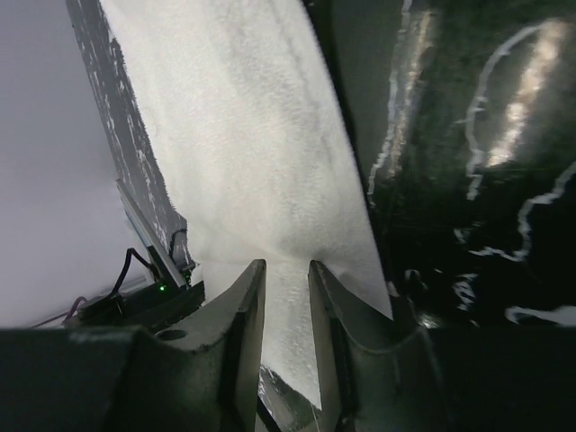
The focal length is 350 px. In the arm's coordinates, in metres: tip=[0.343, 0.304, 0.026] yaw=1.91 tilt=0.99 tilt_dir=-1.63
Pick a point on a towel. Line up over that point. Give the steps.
Towel: pixel (229, 76)
Going straight down, the gripper lands at: (303, 258)
Gap right in the picture ≈ -0.049 m
Gap up in the picture ≈ 0.068 m
Picture right, in the arm's axes = (cos(yaw), sin(yaw)) = (cos(1.91), sin(1.91)) = (-0.333, 0.943)
Picture up, in the arm's axes = (-sin(yaw), cos(yaw)) = (-0.943, -0.333)
Move = gap right × picture right + gap up × picture up = -0.049 × (-0.333, 0.943) + 0.068 × (-0.943, -0.333) = (-0.048, -0.069) m
Goal = tip + move = (0.343, 0.304) + (-0.048, -0.069) = (0.295, 0.235) m
Distance to move = √((-0.048)² + (-0.069)²) = 0.084 m
Lined up before moving (within 0.02 m)? 0.084 ≥ 0.02, so no
